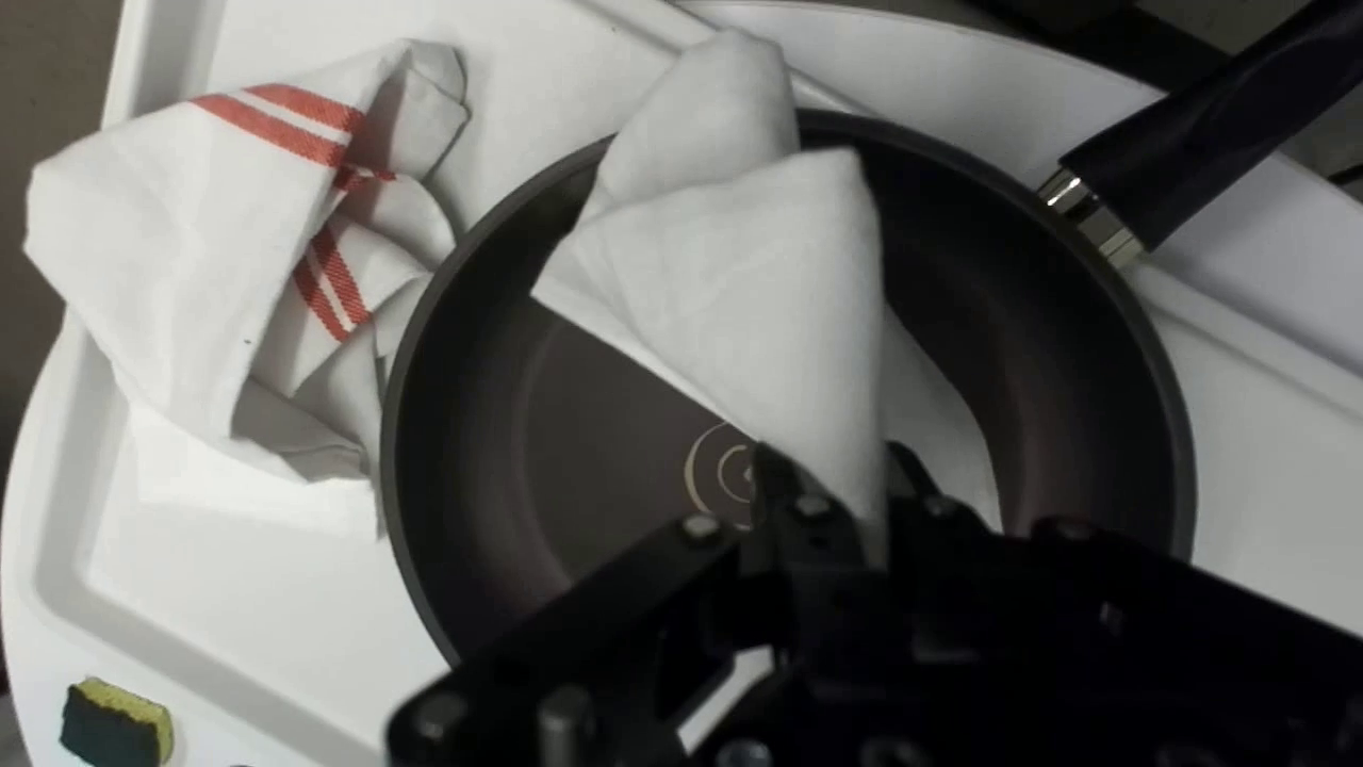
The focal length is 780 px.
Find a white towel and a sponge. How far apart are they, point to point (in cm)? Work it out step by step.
White towel: pixel (788, 289), depth: about 15.6 cm
Sponge: pixel (111, 729), depth: about 48.0 cm
Offset in the image plane: about 43.7 cm
Depth offset = 48.0 - 15.6 = 32.4 cm
Total distance = sqrt(offset in the image plane^2 + depth offset^2) = sqrt(43.7^2 + 32.4^2) = 54.4 cm
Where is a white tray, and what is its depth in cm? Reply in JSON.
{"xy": [246, 597], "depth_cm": 43.9}
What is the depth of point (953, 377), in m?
0.330
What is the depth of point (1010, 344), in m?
0.314
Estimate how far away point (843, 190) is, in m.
0.156
